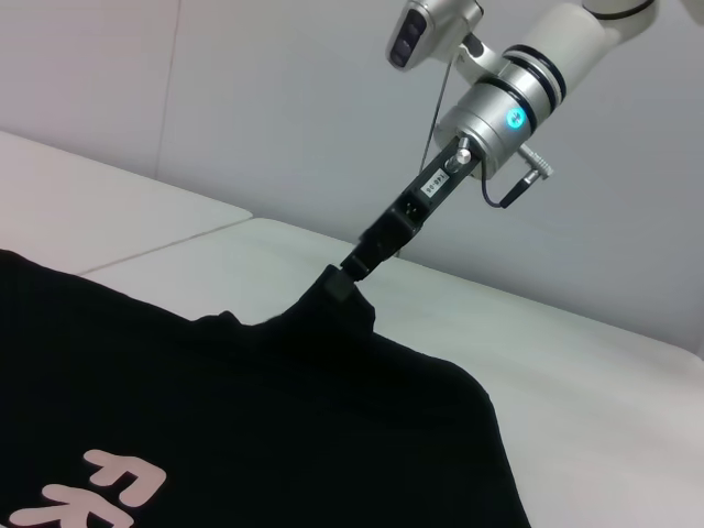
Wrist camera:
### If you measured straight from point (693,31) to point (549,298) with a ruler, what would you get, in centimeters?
35.1 cm

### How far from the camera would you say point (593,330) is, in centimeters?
79.6 cm

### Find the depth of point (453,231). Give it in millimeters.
890 mm

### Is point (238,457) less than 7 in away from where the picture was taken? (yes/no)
no

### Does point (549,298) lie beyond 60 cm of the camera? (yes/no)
yes

